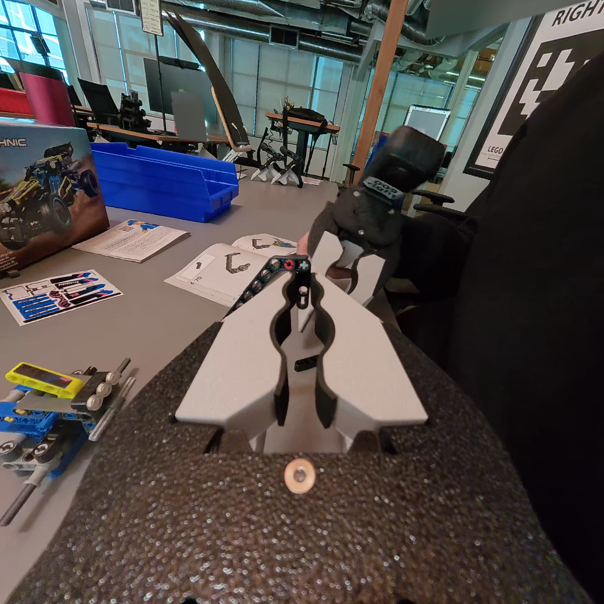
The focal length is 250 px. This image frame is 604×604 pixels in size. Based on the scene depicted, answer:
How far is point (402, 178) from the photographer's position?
20.6 cm

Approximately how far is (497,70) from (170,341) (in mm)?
4481

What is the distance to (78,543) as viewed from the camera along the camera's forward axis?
45 millimetres

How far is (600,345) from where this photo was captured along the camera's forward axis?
147 millimetres

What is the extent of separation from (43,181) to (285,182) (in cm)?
111.3

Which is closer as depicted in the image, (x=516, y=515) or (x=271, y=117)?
(x=516, y=515)

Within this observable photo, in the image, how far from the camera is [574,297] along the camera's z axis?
0.16 m

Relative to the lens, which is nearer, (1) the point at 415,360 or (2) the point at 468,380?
(1) the point at 415,360

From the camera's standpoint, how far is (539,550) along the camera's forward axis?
44mm

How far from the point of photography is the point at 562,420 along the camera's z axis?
0.514 ft

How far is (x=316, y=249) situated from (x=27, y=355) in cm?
25.6

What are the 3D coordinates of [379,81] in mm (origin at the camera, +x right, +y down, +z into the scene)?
(974, -2752, 3169)

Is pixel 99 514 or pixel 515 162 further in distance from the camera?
pixel 515 162

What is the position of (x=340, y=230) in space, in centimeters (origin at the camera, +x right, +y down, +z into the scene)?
(4.0, -7.4, 26.2)

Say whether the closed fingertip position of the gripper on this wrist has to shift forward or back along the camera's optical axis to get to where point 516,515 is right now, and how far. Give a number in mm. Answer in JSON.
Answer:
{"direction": "back", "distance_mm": 105}

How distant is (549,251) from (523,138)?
0.14m

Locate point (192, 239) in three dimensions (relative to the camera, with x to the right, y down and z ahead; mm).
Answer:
(-196, -111, 451)

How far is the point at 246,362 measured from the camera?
0.261 ft

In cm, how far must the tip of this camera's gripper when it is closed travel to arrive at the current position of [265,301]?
4.9

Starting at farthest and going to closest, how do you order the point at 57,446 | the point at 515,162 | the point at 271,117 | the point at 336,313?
1. the point at 271,117
2. the point at 515,162
3. the point at 57,446
4. the point at 336,313

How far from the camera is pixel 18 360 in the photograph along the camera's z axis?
19.8 centimetres

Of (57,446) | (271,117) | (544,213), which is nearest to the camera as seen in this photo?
(57,446)

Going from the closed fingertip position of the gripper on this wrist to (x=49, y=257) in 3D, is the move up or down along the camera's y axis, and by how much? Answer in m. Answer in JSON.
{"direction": "up", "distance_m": 0.043}

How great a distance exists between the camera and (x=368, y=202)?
0.26 metres

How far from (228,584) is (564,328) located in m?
0.22

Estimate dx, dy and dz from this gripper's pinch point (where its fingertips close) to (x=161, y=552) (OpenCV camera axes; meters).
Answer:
(-0.023, 0.055, -0.112)

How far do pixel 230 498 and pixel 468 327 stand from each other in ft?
0.82
